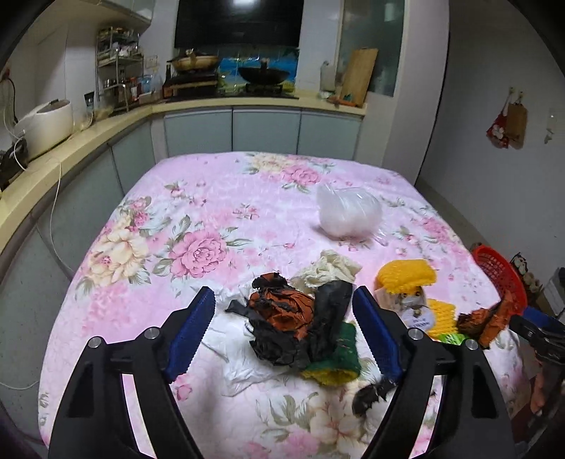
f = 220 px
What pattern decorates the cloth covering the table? Pink and cream flowers
what is distance between the floral tablecloth at column 198, row 219 and the point at column 352, row 220 21.8 centimeters.
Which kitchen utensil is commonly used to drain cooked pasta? A colander
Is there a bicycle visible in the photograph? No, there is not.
depth from camera for the floral tablecloth at column 198, row 219 30.6 centimeters.
Estimate the real-world distance between the beige rag at column 328, row 268 and the kitchen counter at column 247, row 102. 103.7 centimeters.
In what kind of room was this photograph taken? The photograph was taken in a kitchen.
